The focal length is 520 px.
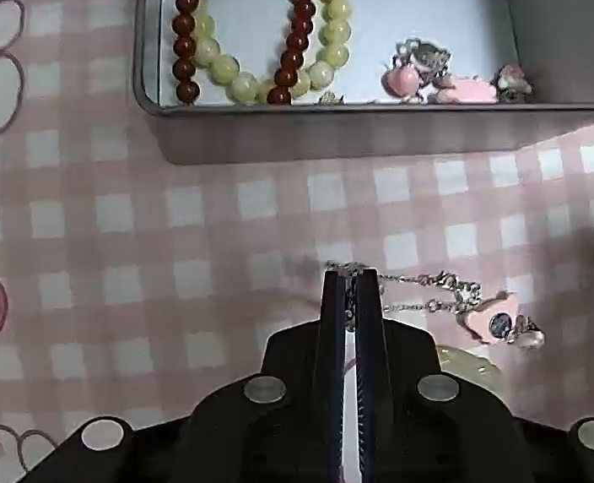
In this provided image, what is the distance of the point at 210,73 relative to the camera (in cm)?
16.4

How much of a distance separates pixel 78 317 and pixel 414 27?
161 millimetres

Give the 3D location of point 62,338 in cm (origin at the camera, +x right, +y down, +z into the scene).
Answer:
(-7.9, 3.5, 16.1)

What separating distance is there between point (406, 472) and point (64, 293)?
13.1 cm

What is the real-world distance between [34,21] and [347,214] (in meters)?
0.134

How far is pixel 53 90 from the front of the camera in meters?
0.161

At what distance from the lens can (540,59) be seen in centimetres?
17.6

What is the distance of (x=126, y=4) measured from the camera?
0.165 meters

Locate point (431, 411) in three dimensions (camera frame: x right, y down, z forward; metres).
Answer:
(0.020, 0.027, 0.077)

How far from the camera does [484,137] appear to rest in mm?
154

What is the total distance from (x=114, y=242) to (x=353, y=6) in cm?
12.0

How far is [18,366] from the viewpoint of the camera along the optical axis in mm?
158

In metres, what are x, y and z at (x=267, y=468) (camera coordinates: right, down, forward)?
(-0.005, 0.034, 0.072)

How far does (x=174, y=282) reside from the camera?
0.168 metres

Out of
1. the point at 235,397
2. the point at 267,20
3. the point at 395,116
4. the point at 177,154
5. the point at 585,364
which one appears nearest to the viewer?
the point at 235,397

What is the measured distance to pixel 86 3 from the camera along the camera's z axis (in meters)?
0.162

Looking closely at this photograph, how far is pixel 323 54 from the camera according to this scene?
171mm

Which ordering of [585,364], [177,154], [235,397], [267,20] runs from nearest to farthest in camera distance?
[235,397]
[177,154]
[267,20]
[585,364]

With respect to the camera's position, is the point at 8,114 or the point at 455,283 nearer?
the point at 8,114

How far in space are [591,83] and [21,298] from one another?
20.6 centimetres

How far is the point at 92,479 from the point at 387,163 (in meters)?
0.146

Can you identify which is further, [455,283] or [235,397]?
[455,283]

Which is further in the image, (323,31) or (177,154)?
(323,31)
